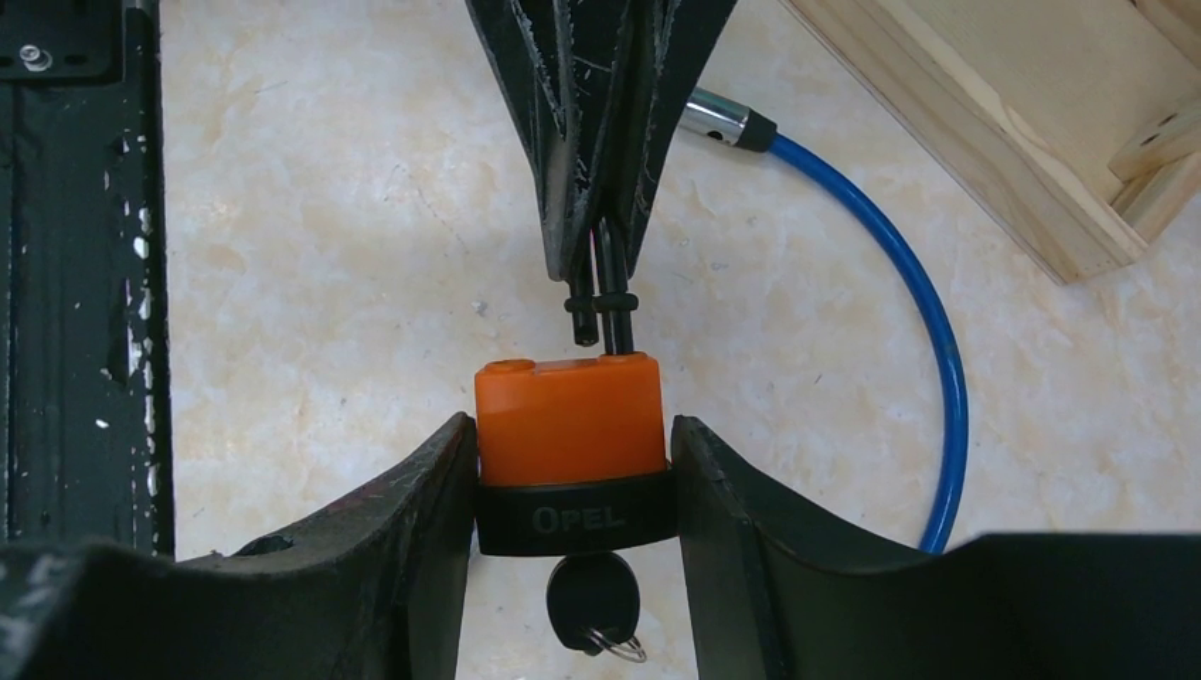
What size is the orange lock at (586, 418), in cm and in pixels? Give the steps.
Real span: about 4.1 cm
Edges: (477, 426), (662, 414)
Apparent span = sqrt((662 - 477)^2 + (426 - 414)^2) = 185 px
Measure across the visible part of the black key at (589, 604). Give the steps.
Real span: about 2.1 cm
Edges: (549, 608), (639, 600)
Apparent span = sqrt((639 - 549)^2 + (608 - 600)^2) = 90 px
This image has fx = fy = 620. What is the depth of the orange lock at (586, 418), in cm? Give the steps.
Distance from the camera = focal length * real span / apparent span = 620 * 4.1 / 185 = 13.7 cm
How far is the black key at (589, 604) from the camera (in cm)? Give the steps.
Distance from the camera = focal length * real span / apparent span = 620 * 2.1 / 90 = 14.5 cm
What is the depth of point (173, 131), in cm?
34.4
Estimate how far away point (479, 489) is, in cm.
13.3
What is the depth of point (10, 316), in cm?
30.8
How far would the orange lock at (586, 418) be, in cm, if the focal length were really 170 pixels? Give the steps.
Distance from the camera = focal length * real span / apparent span = 170 * 4.1 / 185 = 3.8 cm
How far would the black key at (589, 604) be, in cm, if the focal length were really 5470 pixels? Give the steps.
Distance from the camera = focal length * real span / apparent span = 5470 * 2.1 / 90 = 127.6 cm
